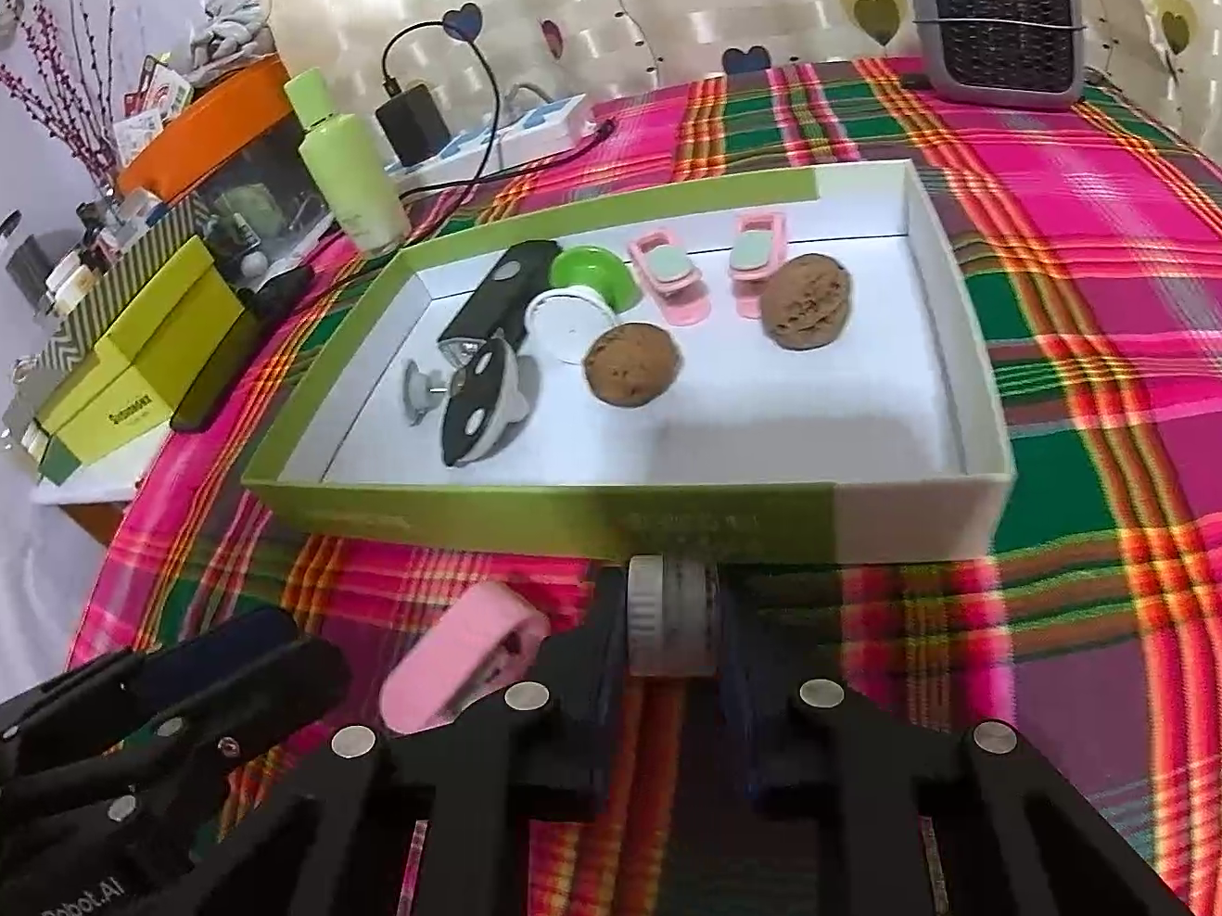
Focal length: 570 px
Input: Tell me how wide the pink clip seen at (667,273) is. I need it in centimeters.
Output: 1.9 cm
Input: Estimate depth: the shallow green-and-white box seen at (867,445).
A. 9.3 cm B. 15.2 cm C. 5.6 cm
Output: B.
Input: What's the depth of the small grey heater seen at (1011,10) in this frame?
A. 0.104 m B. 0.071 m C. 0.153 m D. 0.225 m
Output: D.
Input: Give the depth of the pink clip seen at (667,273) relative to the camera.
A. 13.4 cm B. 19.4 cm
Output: B.
